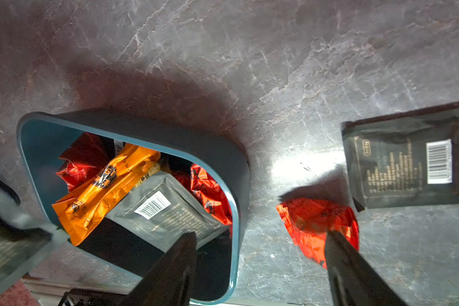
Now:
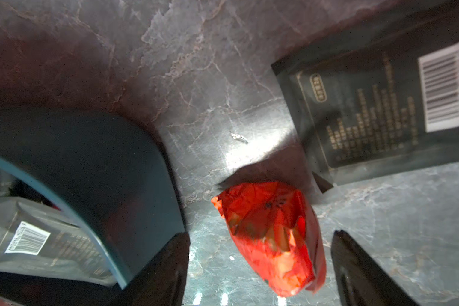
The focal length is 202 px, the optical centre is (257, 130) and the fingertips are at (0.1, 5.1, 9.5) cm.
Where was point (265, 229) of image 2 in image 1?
[327, 227]
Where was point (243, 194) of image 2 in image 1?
[303, 205]
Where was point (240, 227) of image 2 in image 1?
[305, 226]
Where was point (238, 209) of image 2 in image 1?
[301, 214]
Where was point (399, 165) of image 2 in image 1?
[409, 201]
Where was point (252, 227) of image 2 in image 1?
[316, 225]
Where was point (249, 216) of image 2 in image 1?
[311, 219]
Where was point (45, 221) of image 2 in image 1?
[173, 194]
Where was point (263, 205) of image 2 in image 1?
[320, 214]
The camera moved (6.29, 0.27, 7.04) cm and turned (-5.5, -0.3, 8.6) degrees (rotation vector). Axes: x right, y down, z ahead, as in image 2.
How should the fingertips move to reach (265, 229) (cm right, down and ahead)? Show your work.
In image 1: (327, 227)
Lens distortion: small
With the camera's turn undone = (327, 227) rotated by (5.5, 0.3, -8.6) degrees = (337, 193)
Shift in x = 337 - 265 = 72 px
Pixels from centre = 337 - 257 = 80 px
Depth = (focal length * move right - pixels from centre * move ahead) / shift = (202 * 6.29 - 80 * 7.04) / 72 = (1270.58 - 563.2) / 72 = 707.38 / 72 = 9.8 cm
Right of the camera ≈ 0.4 cm
Down from the camera ≈ 4.5 cm
From the fingertips = (right, down, depth) - fingertips = (0.4, 4.5, 9.8) - (0.1, 5.1, 9.5) = (0.3, -0.6, 0.3) cm
Is that point where the fingertips would close? maybe
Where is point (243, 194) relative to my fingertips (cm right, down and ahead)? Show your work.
In image 1: (303, 205)
Lens distortion: small
With the camera's turn undone = (303, 205) rotated by (5.5, 0.3, -8.6) degrees = (312, 176)
Shift in x = 312 - 243 = 69 px
Pixels from centre = 312 - 257 = 55 px
Depth = (focal length * move right - pixels from centre * move ahead) / shift = (202 * 6.29 - 55 * 7.04) / 69 = (1270.58 - 387.2) / 69 = 883.38 / 69 = 12.8 cm
Right of the camera ≈ -0.9 cm
Down from the camera ≈ 3.8 cm
From the fingertips = (right, down, depth) - fingertips = (-0.9, 3.8, 12.8) - (0.1, 5.1, 9.5) = (-1.0, -1.3, 3.3) cm
Is that point where the fingertips would close? no
